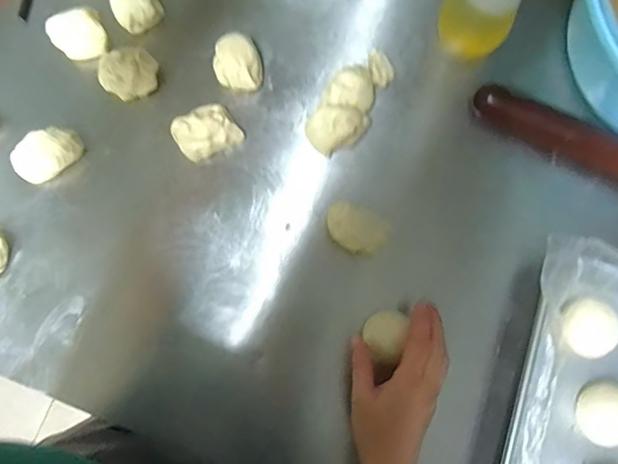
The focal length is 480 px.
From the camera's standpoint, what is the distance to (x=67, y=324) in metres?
0.53

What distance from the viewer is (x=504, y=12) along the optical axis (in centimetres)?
50.5

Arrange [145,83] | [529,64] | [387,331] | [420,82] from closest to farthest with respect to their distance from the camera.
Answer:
[387,331] < [145,83] < [529,64] < [420,82]

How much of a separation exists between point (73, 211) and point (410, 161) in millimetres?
529

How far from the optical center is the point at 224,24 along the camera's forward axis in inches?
23.66

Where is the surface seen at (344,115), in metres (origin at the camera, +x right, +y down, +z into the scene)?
(0.038, -0.126, 0.514)

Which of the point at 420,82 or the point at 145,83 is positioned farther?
the point at 420,82

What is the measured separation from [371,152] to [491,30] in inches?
13.63

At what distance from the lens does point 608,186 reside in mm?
556

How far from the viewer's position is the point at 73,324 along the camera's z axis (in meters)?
0.53

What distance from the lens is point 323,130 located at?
52.3cm

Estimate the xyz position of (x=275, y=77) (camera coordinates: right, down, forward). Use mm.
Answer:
(-41, -187, 573)

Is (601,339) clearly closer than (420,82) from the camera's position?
Yes

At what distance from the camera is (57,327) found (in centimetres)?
52.6

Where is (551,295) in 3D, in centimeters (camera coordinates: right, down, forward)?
(23.8, 6.1, 48.2)

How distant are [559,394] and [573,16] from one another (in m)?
0.42

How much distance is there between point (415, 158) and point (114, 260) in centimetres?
50.2

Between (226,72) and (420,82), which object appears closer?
(226,72)

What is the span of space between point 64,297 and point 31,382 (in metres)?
0.09

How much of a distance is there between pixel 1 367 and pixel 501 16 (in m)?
0.65

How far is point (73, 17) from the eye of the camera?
0.55 metres

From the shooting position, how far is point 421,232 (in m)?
0.83

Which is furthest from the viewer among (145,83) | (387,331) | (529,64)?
(529,64)
